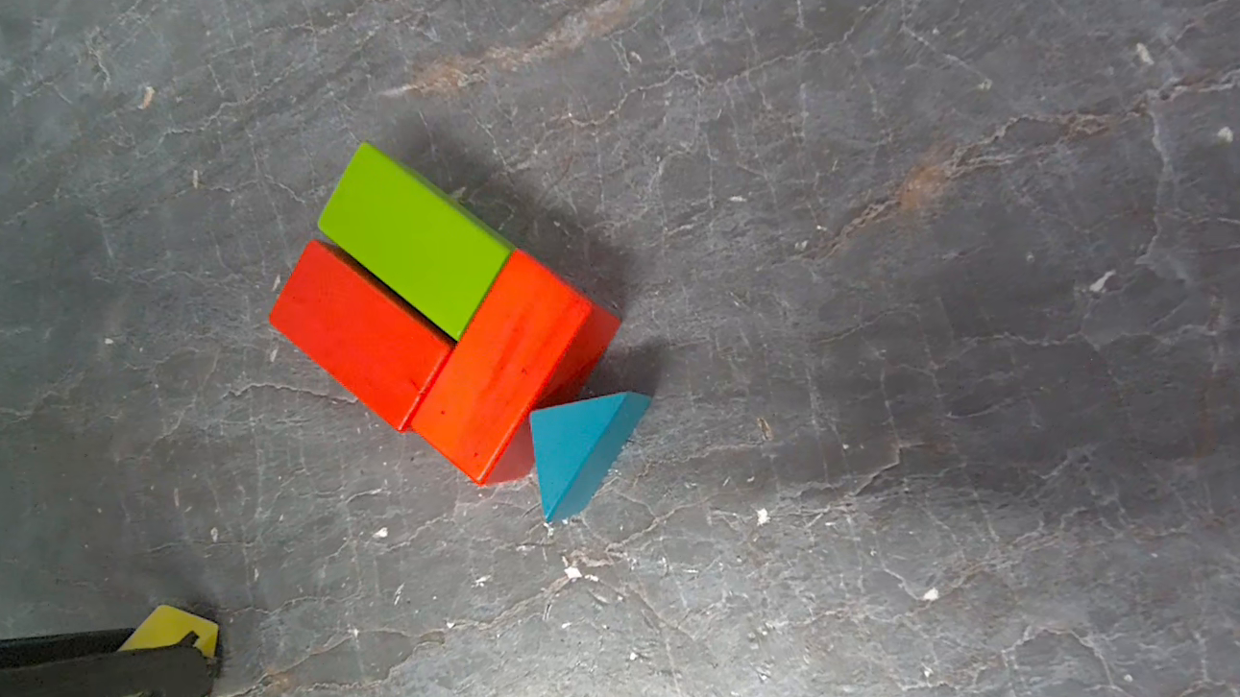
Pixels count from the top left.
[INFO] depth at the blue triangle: 18.6 centimetres
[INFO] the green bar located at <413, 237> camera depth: 19.5 centimetres
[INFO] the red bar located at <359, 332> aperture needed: 3.1 centimetres
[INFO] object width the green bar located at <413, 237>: 3.2 centimetres
